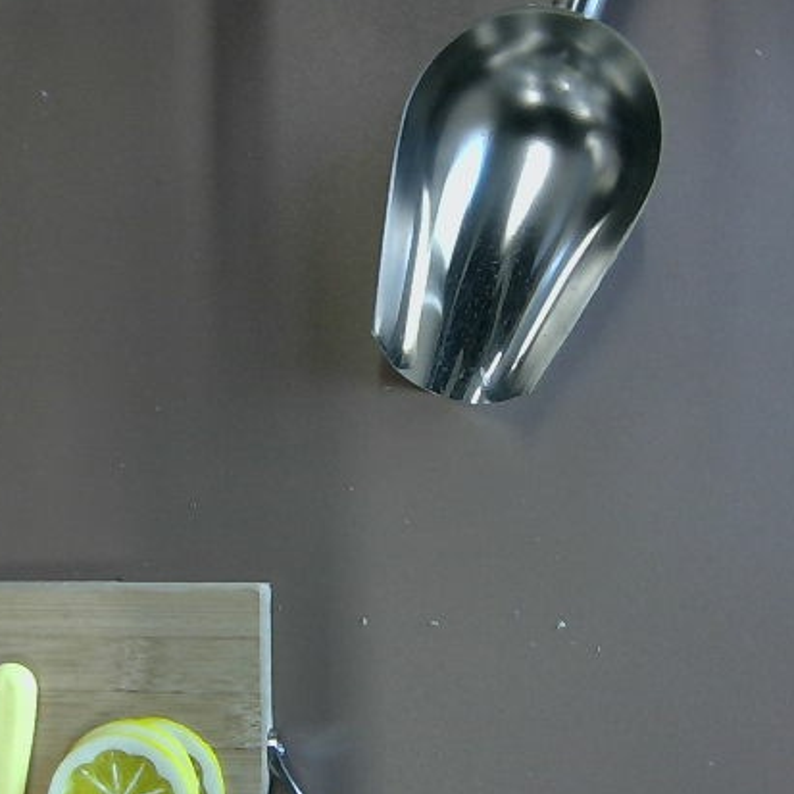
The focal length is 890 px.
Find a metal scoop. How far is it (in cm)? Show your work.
Location: (531, 125)
Endpoints: (395, 161), (637, 214)
Size in the image = sqrt((637 - 395)^2 + (214 - 161)^2) = 248 px
Physical size ≈ 9.3 cm
Depth = focal length * physical size / size in the image = 890 * 9.3 / 248 = 33.4 cm
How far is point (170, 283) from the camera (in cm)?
38.0
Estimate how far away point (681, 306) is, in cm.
36.2
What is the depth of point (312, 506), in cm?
37.3
